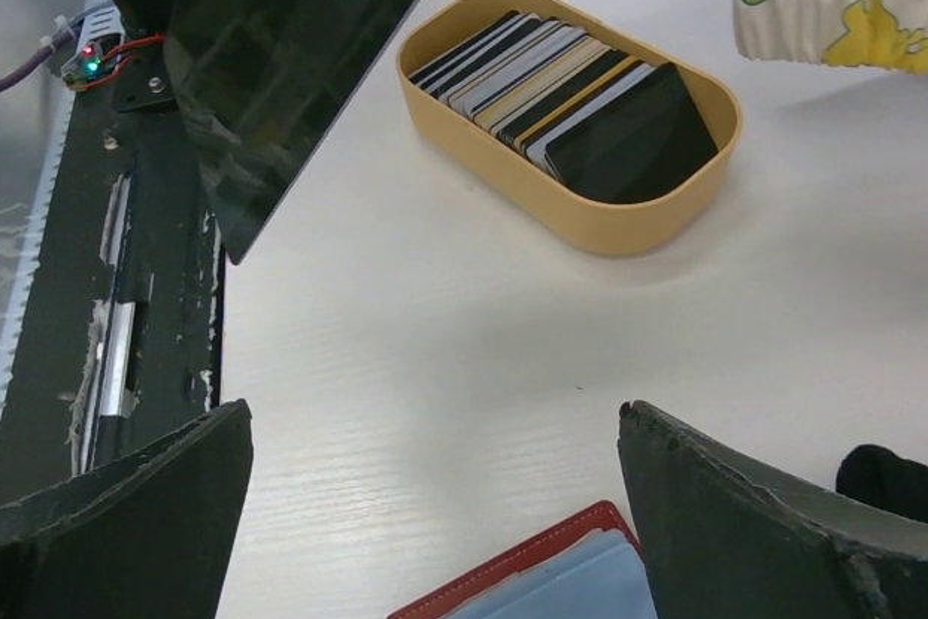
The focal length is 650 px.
**If this photo were printed on thin paper and viewed from the printed side, on which side would the tan tray at 616,230 be: left or right?**
Right.

**If the black cloth at 883,481 were slid sideways to the farther side edge of the photo, which edge would it reach, right or left?**
Left.

